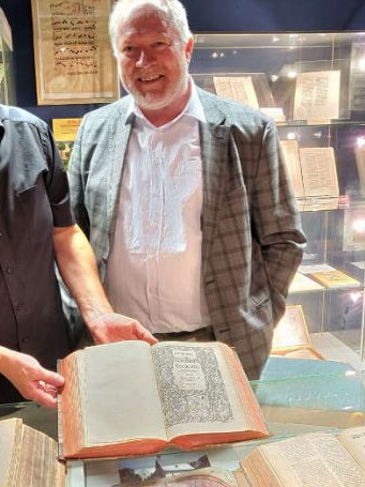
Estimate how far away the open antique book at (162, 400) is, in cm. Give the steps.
Edges: (57, 403), (254, 391)
Real size ~ 36.8 cm
Apparent size = sqrt((254 - 57)**2 + (403 - 391)**2) = 197 px
Focal length ~ 530 px
Distance from the camera = focal length * real size / apparent size = 530 * 36.8 / 197 = 99.0 cm
